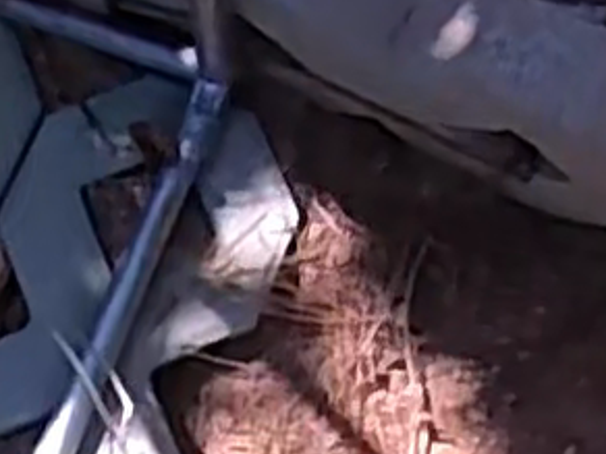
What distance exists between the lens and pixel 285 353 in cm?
94.6

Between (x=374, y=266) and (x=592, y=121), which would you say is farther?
(x=374, y=266)

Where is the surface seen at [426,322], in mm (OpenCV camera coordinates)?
(87, 67, 954)

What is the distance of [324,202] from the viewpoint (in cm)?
95.6

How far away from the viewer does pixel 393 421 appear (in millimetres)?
939

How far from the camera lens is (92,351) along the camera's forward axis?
88.4 cm

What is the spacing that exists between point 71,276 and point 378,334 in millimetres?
212

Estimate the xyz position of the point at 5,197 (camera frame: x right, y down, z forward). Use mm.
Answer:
(-204, -20, 944)

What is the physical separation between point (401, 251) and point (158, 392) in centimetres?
19.3

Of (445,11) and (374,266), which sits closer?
(445,11)

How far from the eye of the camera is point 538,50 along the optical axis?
80.1 cm

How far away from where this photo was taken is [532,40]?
2.628 ft

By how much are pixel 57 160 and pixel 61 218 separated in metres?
0.042

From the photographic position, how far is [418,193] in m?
0.952

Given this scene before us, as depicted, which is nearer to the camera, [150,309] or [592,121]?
[592,121]

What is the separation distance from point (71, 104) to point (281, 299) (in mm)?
200

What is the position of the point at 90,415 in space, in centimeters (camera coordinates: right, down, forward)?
(-13.7, 12.1, 88.5)

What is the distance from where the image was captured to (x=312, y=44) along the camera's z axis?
2.804ft

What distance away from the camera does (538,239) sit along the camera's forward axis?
3.131 feet

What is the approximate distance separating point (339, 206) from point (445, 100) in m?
0.150

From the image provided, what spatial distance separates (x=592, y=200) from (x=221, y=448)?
30.1cm
